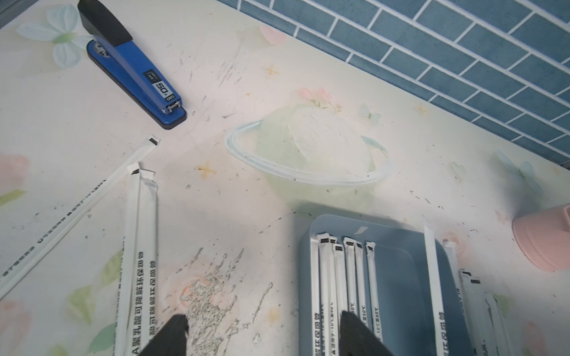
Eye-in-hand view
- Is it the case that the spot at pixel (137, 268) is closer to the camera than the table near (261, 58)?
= Yes
